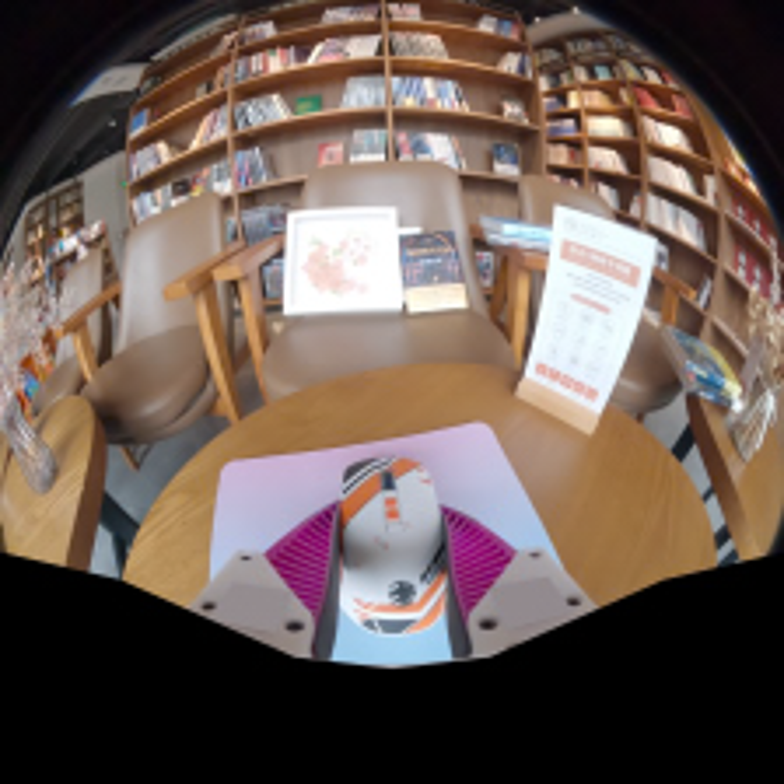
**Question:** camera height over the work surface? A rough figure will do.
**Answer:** Approx. 0.22m.

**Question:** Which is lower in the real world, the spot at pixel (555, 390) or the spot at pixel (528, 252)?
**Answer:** The spot at pixel (555, 390).

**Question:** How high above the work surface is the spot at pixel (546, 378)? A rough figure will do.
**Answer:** Approx. 0.03m.

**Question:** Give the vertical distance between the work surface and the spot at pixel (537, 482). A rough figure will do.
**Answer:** Approx. 0.00m.

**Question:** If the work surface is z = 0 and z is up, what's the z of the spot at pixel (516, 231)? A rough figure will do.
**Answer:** Approx. 0.13m.

